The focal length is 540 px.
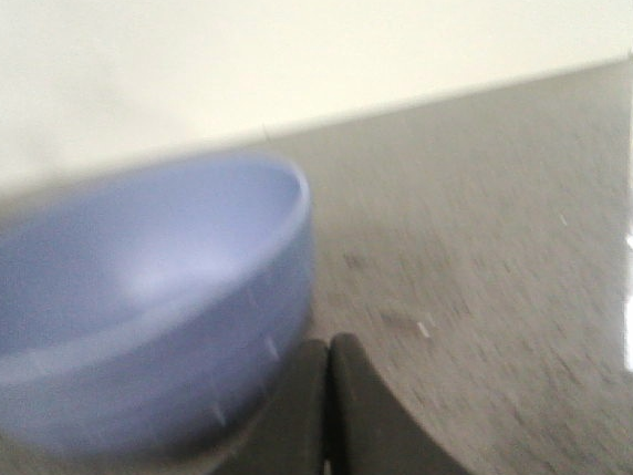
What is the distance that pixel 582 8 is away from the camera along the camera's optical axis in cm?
51.7

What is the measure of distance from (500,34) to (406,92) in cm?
10.5

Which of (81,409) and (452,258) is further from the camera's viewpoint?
(452,258)

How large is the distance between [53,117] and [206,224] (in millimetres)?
382

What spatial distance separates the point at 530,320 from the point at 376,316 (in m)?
0.067

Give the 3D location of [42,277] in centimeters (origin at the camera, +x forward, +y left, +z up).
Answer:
(24.4, 12.0, -1.7)

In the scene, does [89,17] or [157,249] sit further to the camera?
[89,17]

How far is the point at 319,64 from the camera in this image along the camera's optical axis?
54.3 cm

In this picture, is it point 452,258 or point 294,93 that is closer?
point 452,258

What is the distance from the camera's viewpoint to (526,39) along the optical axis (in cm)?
53.1

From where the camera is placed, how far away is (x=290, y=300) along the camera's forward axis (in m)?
0.194

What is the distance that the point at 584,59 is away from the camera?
1.766 feet

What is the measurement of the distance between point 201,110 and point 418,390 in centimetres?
43.4

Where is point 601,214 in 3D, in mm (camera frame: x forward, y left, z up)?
(286, -151, 12)

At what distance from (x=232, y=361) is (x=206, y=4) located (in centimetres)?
43.7

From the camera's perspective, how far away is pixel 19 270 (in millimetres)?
237

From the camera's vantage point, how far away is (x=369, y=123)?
51.6cm

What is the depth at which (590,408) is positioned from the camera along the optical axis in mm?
181

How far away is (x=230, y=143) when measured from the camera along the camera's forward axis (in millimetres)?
564

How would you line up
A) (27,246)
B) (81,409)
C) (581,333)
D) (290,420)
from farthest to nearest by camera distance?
(27,246), (581,333), (81,409), (290,420)

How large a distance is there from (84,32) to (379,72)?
28.9 centimetres

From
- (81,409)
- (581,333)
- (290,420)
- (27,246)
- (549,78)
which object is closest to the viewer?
(290,420)

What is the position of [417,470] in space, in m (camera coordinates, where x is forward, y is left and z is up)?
(0.067, -0.013, -0.029)
